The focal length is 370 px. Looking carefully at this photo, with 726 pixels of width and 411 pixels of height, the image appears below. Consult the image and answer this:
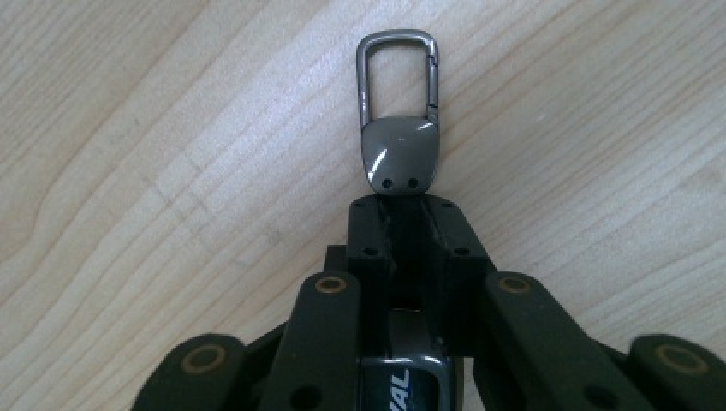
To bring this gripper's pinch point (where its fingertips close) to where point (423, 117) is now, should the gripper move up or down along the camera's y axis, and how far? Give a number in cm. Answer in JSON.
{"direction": "up", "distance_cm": 3.0}

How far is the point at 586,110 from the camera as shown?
10.0 cm

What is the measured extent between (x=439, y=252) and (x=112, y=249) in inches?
4.41

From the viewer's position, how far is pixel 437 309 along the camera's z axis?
3.14 inches

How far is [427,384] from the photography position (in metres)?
0.084

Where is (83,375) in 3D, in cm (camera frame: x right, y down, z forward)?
(-10.8, 6.6, 14.2)

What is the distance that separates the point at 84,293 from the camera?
13.1cm

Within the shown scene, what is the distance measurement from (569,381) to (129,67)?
129 millimetres

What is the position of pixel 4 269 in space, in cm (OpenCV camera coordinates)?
(-12.8, 2.3, 13.1)

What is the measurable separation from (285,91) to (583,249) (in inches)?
3.92

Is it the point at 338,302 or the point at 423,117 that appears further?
the point at 423,117

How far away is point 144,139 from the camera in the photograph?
0.372 feet

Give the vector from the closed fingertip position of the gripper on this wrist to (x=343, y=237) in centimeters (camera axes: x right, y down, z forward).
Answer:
(-1.6, 0.2, 0.3)

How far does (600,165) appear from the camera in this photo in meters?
0.104

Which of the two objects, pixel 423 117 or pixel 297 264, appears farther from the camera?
pixel 297 264

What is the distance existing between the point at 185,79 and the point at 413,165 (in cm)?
7.2

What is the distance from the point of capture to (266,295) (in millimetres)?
125

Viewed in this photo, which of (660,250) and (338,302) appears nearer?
(338,302)

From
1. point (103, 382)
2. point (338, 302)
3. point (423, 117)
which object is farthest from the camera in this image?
point (103, 382)

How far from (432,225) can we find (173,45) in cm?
8.8

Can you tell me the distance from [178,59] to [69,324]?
4.19 inches

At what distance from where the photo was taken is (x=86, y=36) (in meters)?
0.106

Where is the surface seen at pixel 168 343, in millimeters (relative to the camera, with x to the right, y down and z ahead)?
(-71, 50, 135)

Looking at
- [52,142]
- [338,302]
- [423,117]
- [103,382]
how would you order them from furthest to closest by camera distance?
[103,382] > [52,142] > [423,117] > [338,302]

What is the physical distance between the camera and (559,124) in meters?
0.102

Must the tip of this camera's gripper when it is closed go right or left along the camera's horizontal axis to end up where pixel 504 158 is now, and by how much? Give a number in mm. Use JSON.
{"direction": "right", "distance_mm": 31}

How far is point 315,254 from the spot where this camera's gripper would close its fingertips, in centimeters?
2.7
